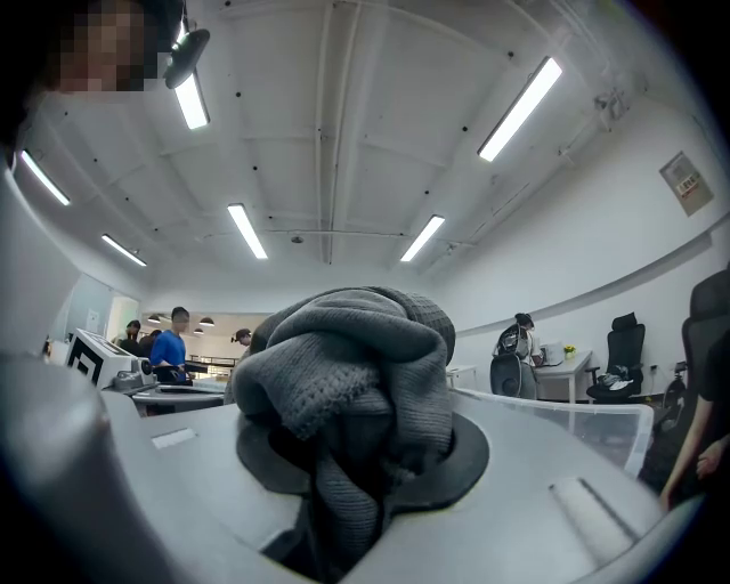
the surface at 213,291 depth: 10.3 ft
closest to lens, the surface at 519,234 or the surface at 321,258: the surface at 519,234
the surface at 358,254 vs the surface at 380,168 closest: the surface at 380,168
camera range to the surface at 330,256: 12.0 ft
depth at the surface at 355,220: 9.5 ft
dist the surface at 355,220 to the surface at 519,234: 8.9 ft
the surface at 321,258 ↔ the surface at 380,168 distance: 7.5 ft
